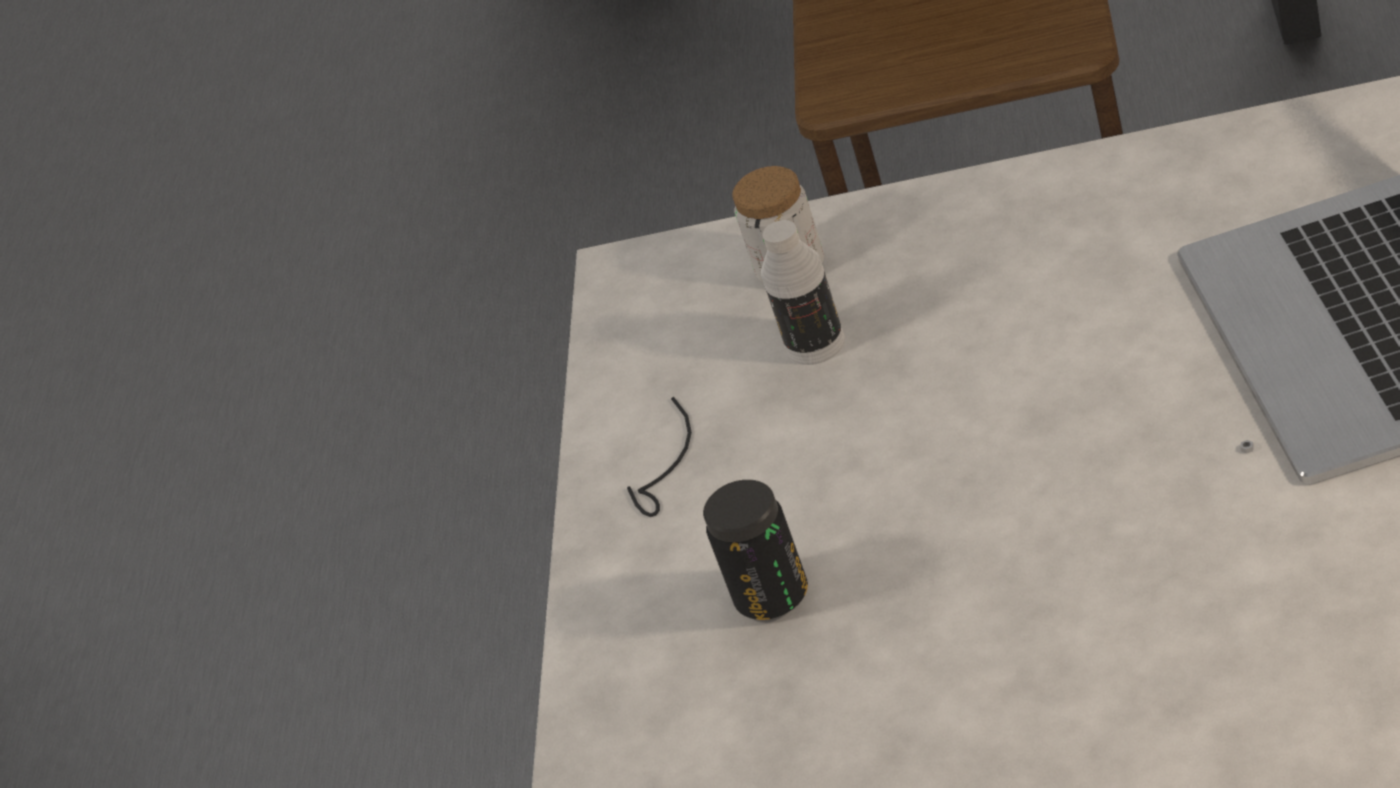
The spot at (827, 338) — depth? Give it in metres. Answer in JSON. Answer: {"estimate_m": 2.21}
Calculate the distance from the bottle located at (800, 296) to the jar located at (754, 549). Give it in metres. Answer in JSON. Answer: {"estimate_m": 0.31}
Find the depth of the jar located at (754, 549). Give it in metres. Answer in JSON. Answer: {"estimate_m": 1.94}
I want the one farther from the camera, the spot at (769, 515) or the spot at (67, 359). Answer in JSON. Answer: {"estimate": "spot at (67, 359)"}
I'm checking: the bottle located at (800, 296) further than 4 meters from the camera? Answer in JSON. Answer: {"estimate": false}
Say which is more distant from the camera: the spot at (978, 119) or the spot at (1357, 209). Answer in JSON. Answer: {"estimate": "spot at (978, 119)"}
Along the viewing direction, how far away is the spot at (752, 565)? Give it in metres. Answer in JSON. Answer: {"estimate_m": 1.95}
